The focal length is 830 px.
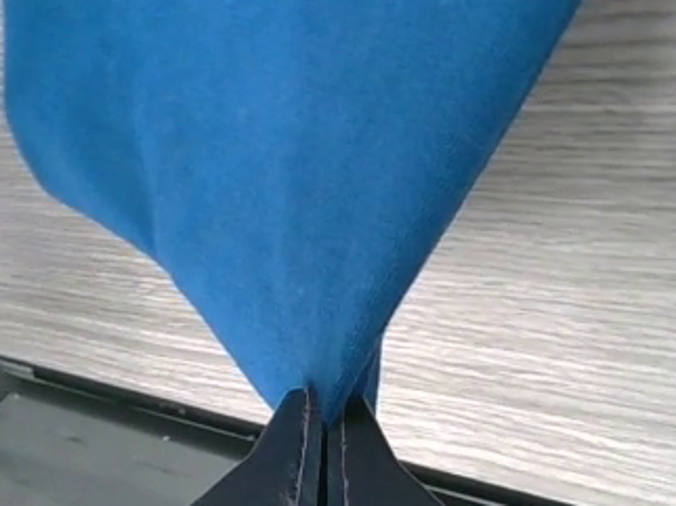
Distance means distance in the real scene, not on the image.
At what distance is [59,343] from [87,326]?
27 millimetres

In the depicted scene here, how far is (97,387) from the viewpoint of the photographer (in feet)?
1.171

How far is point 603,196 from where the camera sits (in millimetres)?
194

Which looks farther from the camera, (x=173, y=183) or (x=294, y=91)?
(x=173, y=183)

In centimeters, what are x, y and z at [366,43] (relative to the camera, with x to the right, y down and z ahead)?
(0.7, -5.2, 20.7)

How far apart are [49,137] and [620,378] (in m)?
0.207

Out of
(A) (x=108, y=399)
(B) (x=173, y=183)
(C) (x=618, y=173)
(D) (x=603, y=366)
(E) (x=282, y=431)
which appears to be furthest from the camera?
(A) (x=108, y=399)

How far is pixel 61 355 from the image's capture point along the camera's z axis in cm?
36.5

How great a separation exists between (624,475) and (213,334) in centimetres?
14.8

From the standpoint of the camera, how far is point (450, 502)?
0.259 m

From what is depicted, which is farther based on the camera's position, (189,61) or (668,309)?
(189,61)

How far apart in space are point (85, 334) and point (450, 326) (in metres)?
0.181

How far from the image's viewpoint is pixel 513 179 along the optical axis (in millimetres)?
206

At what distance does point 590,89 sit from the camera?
7.35 inches

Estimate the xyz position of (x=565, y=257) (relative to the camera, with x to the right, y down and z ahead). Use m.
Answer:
(0.057, 0.001, 0.206)

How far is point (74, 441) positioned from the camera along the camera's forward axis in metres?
0.385

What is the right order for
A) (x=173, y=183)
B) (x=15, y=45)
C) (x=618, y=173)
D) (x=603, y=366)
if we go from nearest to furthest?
(x=618, y=173) → (x=603, y=366) → (x=173, y=183) → (x=15, y=45)

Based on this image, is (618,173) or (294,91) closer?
(618,173)

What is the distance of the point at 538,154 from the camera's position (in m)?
0.200

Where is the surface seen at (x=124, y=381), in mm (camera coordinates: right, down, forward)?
(-90, 54, 343)

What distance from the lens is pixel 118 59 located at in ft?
0.878

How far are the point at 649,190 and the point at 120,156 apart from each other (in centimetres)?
17.3

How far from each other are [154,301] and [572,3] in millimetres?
191
